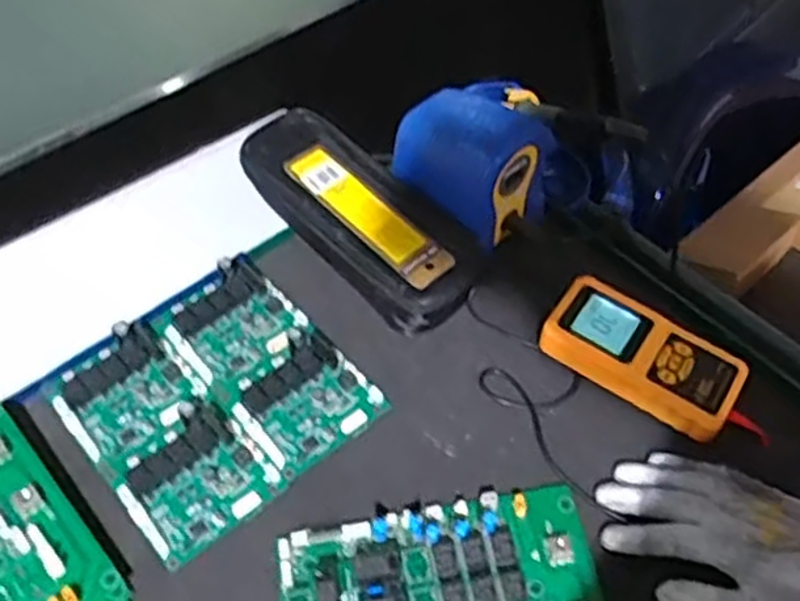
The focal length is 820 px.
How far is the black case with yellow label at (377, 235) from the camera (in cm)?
67.4
